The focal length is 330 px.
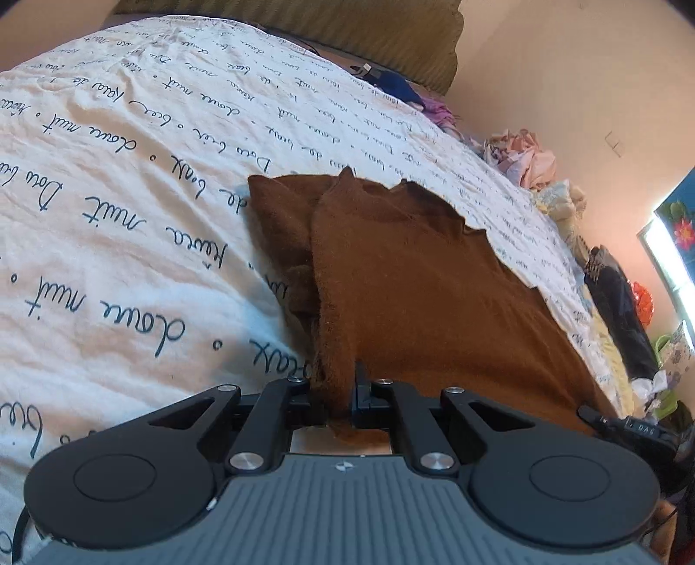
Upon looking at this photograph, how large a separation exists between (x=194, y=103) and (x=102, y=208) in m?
0.169

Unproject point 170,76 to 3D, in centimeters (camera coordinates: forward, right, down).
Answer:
(25.3, -18.3, -22.8)

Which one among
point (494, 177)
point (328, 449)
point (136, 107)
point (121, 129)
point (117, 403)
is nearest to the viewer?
point (117, 403)

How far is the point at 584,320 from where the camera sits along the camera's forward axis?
0.495 m

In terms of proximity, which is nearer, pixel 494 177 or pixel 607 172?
pixel 494 177

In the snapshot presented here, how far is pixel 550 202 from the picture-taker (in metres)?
0.881

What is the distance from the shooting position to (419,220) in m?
0.337

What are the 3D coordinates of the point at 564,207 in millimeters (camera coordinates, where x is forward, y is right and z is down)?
(833, 709, -265)

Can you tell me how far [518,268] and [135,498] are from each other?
21.66 inches

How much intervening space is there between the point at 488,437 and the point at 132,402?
13.8 cm

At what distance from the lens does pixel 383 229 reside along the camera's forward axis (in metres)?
0.281

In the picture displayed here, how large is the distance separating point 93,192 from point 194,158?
0.290 ft

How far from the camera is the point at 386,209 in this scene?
302mm

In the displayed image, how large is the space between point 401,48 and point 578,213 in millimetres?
1146

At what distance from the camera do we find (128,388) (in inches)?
4.64

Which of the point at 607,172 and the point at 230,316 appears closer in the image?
the point at 230,316

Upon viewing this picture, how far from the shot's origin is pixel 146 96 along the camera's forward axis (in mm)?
220

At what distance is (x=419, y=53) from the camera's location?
139.4 centimetres

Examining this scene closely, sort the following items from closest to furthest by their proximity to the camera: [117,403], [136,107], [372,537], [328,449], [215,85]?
1. [372,537]
2. [117,403]
3. [328,449]
4. [136,107]
5. [215,85]

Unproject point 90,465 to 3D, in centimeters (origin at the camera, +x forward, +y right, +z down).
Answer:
(4.6, -5.4, 3.7)

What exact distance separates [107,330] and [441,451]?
14.8 cm

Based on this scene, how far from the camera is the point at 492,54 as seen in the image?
1676 millimetres

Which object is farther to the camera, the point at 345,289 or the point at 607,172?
the point at 607,172
